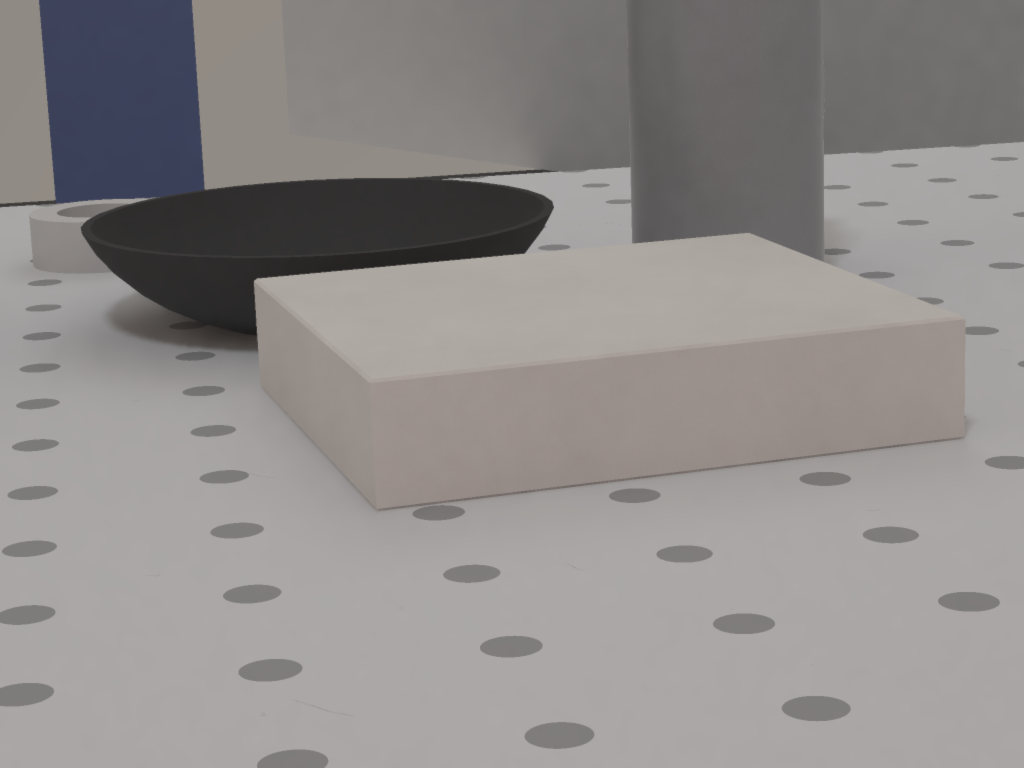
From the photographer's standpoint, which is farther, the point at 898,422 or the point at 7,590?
the point at 898,422

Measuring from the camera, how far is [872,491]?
547 millimetres

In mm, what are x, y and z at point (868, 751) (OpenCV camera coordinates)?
(61, 62, 397)

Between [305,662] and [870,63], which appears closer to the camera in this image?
[305,662]

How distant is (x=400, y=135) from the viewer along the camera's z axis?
230.47 inches

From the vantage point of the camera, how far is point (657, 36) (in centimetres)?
75.8

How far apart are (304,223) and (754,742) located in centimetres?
45.3

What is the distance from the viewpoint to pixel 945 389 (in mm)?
584

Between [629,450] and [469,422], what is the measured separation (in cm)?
4.1

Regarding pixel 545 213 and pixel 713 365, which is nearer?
pixel 713 365

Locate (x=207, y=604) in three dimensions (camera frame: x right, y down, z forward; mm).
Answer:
(-63, 46, 485)

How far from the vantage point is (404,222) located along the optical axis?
821 millimetres

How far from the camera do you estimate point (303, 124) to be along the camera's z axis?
617.9 cm

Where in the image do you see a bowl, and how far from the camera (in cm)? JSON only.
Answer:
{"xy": [302, 231], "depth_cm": 82.3}

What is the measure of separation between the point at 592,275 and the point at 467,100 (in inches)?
197.36

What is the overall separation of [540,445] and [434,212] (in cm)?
27.6

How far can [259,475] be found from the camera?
580 mm

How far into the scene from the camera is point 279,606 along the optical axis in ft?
1.583
